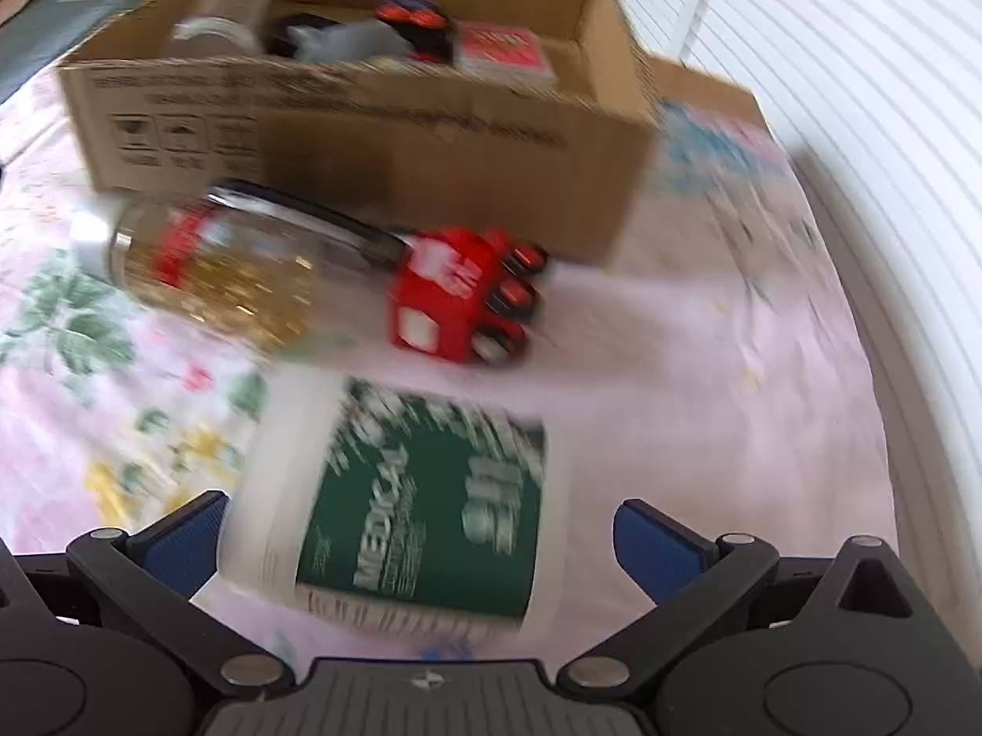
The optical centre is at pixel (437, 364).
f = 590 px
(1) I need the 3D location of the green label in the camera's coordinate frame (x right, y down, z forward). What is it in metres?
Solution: [0.001, 0.026, 0.119]
